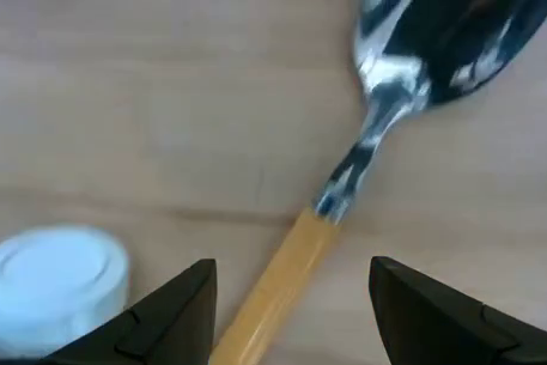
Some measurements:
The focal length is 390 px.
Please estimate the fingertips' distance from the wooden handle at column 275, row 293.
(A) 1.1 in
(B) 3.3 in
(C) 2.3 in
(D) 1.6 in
D
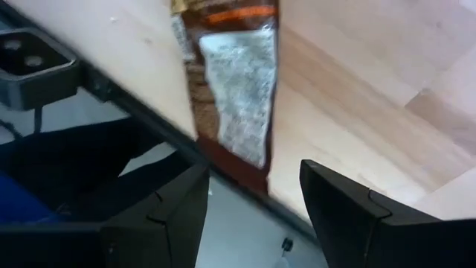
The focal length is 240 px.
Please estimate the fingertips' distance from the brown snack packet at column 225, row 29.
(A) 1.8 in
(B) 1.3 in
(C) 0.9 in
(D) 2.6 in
D
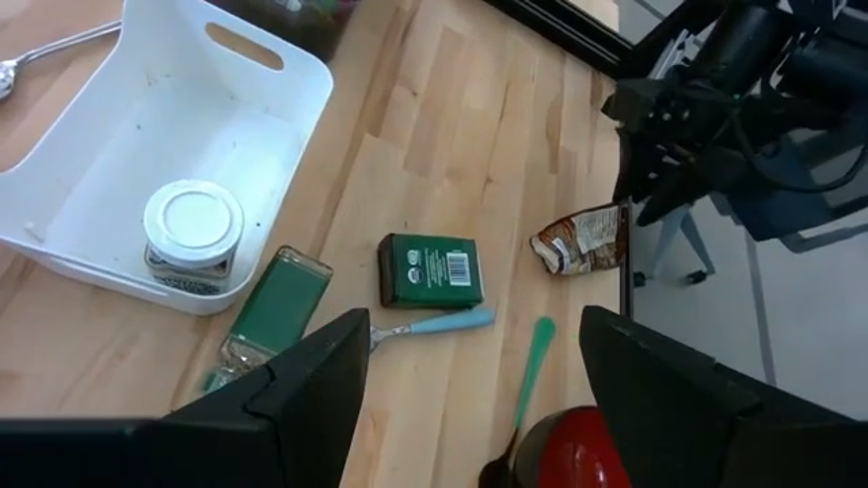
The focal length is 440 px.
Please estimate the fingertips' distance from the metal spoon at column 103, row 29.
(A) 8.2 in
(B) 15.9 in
B
